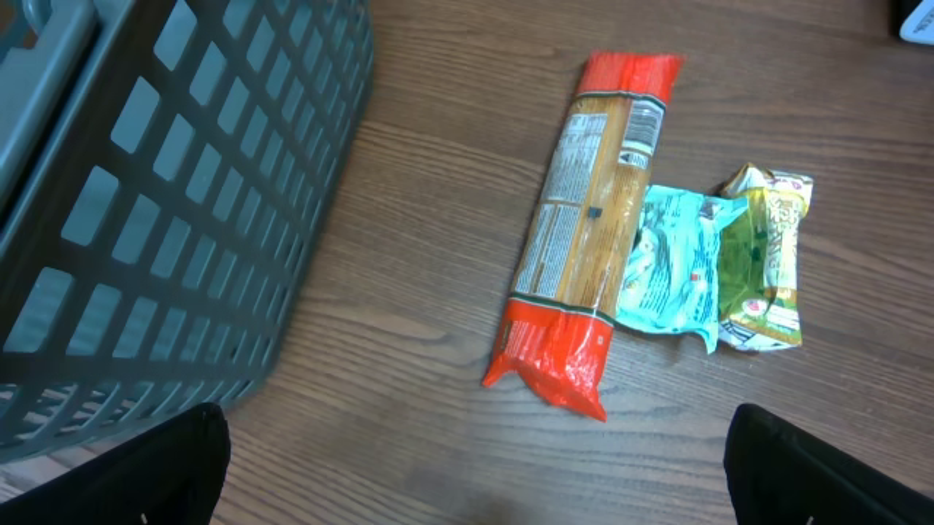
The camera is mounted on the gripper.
Query: What's the distance from my viewpoint to the green packet near column 761, row 321? Use centimeters. Tell me briefly.
Result: About 31.3 cm from the camera.
Query: What's the remaining forward stroke to the teal packet near column 666, row 304? Use centimeters. Tell me briefly.
Result: About 21.9 cm along the axis.
Query: How far is it from the fingertips to the long orange-red package near column 556, row 327? Use centimeters. Tell me briefly.
Result: I'd put it at 23.9 cm.
Query: How much do the fingers need to go left or right to get in line with the green packet near column 761, row 321? Use centimeters. Tell me briefly.
Result: For the green packet near column 761, row 321: 19.4 cm to the right.
